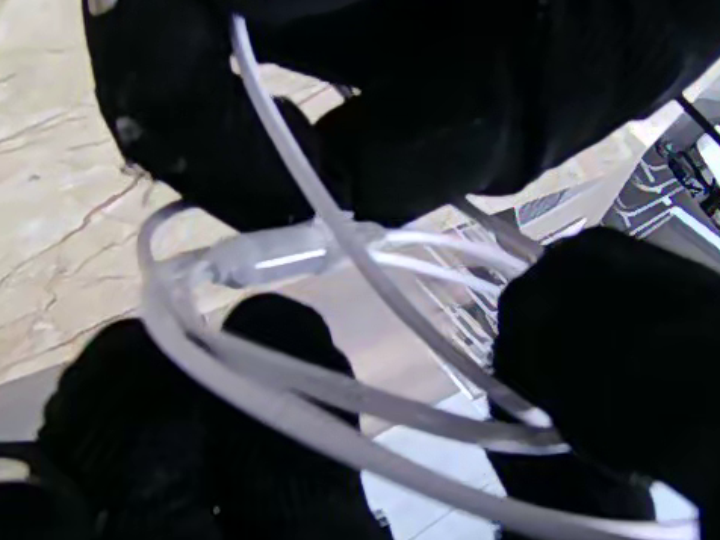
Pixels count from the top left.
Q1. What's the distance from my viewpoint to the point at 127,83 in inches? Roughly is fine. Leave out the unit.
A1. 5

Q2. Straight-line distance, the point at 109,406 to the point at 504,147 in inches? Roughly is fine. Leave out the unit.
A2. 3

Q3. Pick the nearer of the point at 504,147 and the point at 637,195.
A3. point at 504,147

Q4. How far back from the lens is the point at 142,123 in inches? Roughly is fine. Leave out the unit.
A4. 5

